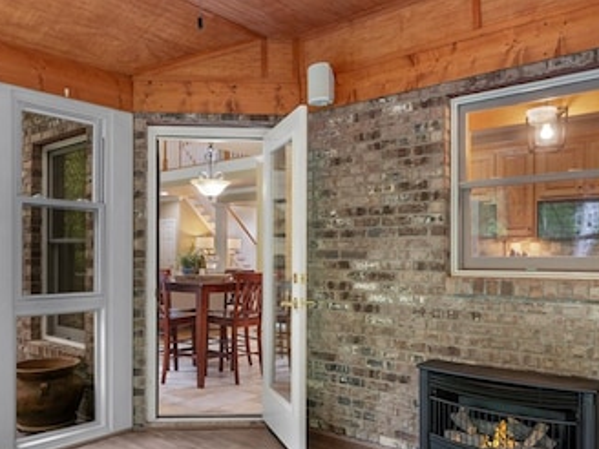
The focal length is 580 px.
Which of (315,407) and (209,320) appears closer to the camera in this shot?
(315,407)

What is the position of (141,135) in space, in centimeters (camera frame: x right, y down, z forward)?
(-117, -65, 420)

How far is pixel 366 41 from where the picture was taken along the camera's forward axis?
3958 millimetres

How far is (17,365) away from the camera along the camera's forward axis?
12.7 ft

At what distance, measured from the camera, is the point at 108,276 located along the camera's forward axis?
159 inches

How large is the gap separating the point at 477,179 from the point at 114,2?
2411 millimetres

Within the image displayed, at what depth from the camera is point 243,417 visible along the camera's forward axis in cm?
437

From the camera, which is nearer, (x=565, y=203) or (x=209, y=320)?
(x=565, y=203)

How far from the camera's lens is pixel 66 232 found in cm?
437

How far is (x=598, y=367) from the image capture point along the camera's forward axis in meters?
3.07

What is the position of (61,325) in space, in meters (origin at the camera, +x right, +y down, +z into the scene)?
(-1.94, 0.82, 4.54)

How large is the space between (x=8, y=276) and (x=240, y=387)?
2.73 meters

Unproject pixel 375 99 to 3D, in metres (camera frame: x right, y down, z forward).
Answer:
(0.49, -0.83, 3.95)

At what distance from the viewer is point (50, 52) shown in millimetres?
3698

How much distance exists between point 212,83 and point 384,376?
2.39 meters

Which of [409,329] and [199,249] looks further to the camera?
[199,249]

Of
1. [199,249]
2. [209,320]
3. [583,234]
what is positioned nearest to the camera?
[583,234]

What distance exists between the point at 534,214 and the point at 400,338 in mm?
1097

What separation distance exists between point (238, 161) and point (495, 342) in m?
6.44

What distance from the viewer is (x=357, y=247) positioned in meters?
4.00

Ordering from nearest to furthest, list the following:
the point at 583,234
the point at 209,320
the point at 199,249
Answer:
the point at 583,234
the point at 209,320
the point at 199,249

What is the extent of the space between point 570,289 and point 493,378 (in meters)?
0.63

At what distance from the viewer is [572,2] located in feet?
10.4
